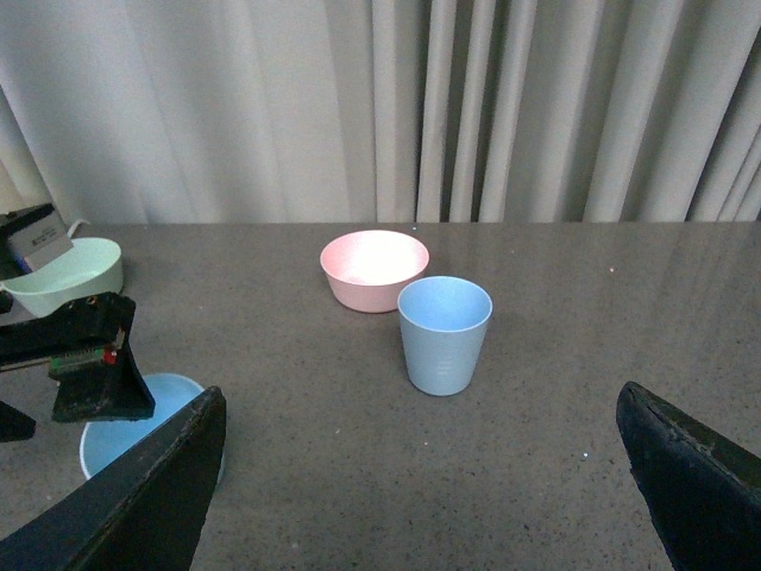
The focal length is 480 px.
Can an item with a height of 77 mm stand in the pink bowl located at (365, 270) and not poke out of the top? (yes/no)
No
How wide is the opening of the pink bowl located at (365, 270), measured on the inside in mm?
Around 112 mm
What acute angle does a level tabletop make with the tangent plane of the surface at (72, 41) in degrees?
Around 87 deg
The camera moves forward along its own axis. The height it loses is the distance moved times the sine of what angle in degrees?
Around 33 deg
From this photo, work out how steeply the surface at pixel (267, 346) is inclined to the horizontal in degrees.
Around 0 deg
